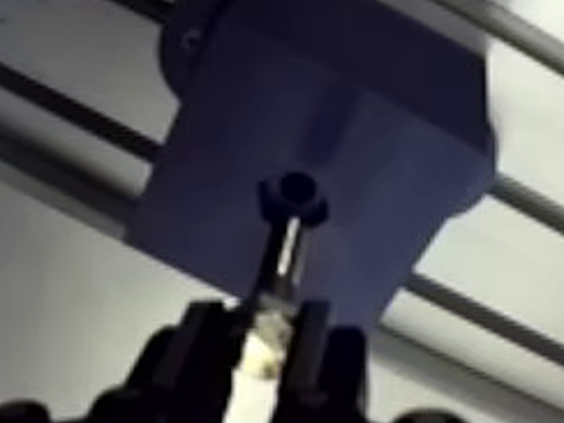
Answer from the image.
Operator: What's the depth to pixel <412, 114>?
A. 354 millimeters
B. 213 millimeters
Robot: B
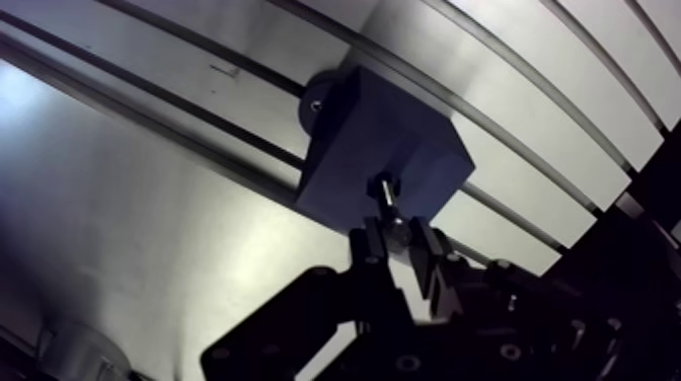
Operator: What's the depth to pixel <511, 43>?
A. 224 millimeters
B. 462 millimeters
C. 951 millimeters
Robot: A
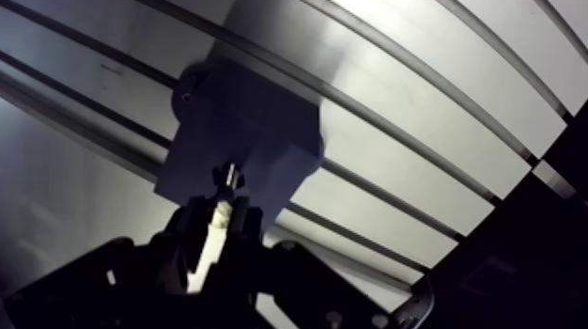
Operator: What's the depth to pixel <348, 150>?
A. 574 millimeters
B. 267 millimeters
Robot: B
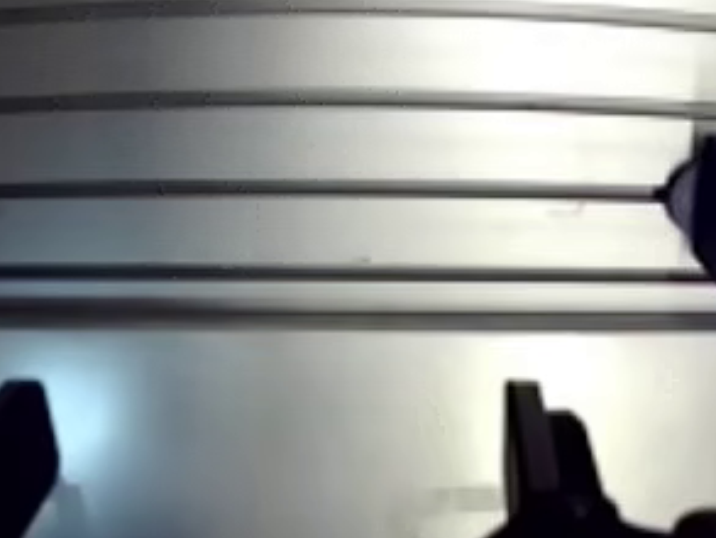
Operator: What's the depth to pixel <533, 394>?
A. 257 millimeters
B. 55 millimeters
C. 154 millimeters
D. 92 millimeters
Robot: C
